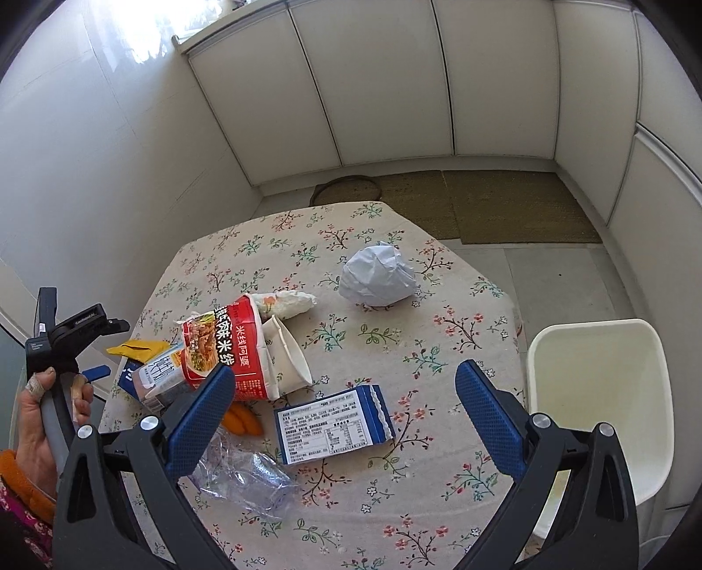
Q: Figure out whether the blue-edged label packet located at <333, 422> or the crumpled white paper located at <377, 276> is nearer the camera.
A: The blue-edged label packet
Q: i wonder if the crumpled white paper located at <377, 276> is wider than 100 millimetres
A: No
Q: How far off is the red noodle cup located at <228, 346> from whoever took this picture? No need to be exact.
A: 229 millimetres
